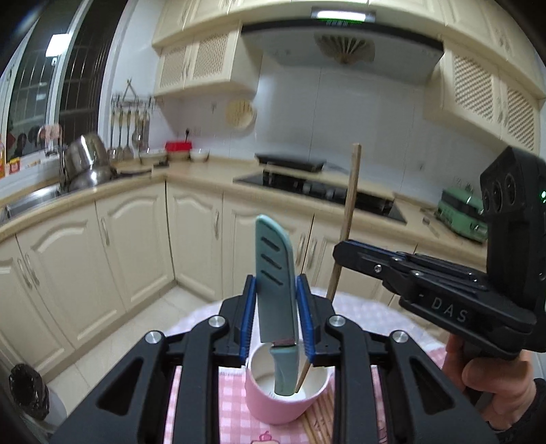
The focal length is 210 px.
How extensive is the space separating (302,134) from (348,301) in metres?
1.092

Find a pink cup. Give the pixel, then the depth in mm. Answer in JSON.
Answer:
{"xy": [279, 400], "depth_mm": 136}

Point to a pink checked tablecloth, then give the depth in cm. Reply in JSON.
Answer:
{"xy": [232, 403], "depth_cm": 20.0}

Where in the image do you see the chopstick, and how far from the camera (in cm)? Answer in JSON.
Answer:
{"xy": [351, 191], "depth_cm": 19.1}

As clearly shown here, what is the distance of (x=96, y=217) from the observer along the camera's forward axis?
0.672 metres

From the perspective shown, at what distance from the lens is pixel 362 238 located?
708 millimetres

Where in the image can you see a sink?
(31, 202)

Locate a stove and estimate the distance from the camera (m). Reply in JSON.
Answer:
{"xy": [320, 191], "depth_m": 0.874}

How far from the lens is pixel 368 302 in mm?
414

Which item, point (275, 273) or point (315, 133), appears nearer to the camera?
point (275, 273)

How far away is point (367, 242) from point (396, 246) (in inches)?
4.41

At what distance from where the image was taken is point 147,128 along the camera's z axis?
1268mm

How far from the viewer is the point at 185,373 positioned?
0.049 m

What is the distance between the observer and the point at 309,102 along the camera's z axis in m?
1.117

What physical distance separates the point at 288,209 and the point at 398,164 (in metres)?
0.774

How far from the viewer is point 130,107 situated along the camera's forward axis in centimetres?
105.5

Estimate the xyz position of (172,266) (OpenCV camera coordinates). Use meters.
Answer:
(-0.672, 0.246, 1.242)

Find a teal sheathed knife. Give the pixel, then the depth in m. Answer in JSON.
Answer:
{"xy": [274, 273], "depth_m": 0.114}

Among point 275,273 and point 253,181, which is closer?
point 275,273

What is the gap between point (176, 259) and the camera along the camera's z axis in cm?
121.5

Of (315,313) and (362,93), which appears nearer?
(315,313)

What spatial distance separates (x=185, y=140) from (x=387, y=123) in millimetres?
1532

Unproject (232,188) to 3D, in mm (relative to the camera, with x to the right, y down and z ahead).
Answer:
(-177, -169, 856)
